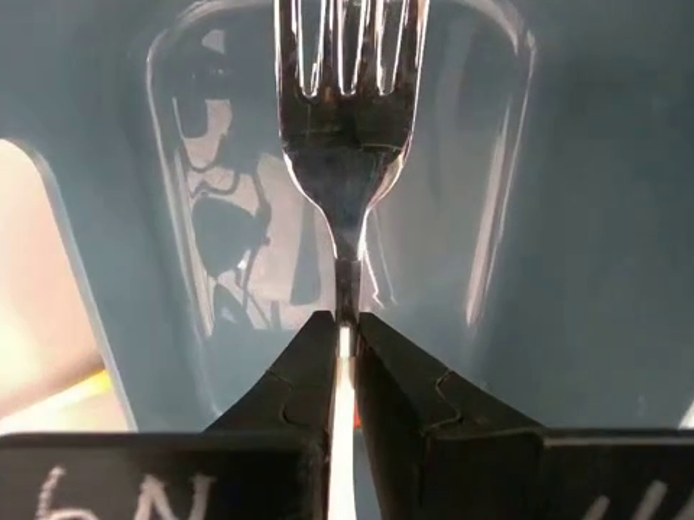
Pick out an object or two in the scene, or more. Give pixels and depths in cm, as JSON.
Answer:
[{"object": "silver fork", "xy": [344, 87], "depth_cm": 8.9}]

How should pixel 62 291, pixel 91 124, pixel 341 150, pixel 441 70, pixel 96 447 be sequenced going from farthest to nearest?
pixel 62 291 → pixel 441 70 → pixel 91 124 → pixel 341 150 → pixel 96 447

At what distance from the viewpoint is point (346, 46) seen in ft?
0.284

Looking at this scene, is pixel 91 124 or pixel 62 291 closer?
pixel 91 124

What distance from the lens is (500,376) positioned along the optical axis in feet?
0.654

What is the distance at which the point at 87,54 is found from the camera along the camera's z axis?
0.117 metres

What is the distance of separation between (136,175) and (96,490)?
13.3 centimetres

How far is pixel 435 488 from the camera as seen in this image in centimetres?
6.2

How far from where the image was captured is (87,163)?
0.116 meters

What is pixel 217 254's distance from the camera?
0.561 ft

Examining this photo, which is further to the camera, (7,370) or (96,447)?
(7,370)

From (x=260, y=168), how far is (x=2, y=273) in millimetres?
105

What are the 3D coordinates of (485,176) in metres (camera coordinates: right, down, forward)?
(0.047, -0.029, 0.166)

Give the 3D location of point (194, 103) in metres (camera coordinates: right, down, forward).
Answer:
(-0.048, -0.050, 0.144)

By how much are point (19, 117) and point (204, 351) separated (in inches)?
4.79

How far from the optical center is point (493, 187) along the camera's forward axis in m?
0.169

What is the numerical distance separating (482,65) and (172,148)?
0.333 feet

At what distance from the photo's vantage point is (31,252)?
160mm
